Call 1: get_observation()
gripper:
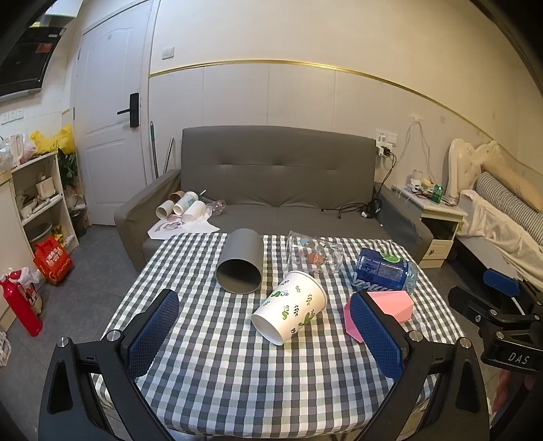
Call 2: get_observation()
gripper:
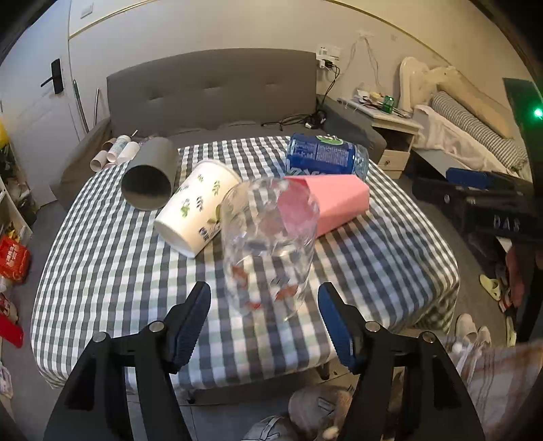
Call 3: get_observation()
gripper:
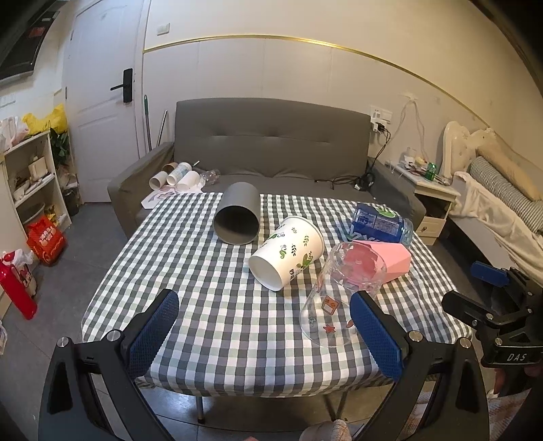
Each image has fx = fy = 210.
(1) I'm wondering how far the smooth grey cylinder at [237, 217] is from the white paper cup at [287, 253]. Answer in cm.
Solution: About 16.1 centimeters apart.
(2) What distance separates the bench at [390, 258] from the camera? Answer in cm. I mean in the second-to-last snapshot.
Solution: About 20.1 centimeters.
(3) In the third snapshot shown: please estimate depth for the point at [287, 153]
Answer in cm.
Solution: Approximately 109.4 centimeters.
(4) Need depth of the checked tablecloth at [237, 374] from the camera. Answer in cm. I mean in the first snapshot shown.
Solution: 20.0 centimeters or so.
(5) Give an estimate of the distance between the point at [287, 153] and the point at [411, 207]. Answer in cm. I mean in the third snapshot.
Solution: Estimated: 71.0 centimeters.
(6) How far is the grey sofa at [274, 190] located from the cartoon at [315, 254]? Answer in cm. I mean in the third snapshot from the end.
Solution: That's roughly 78.3 centimeters.
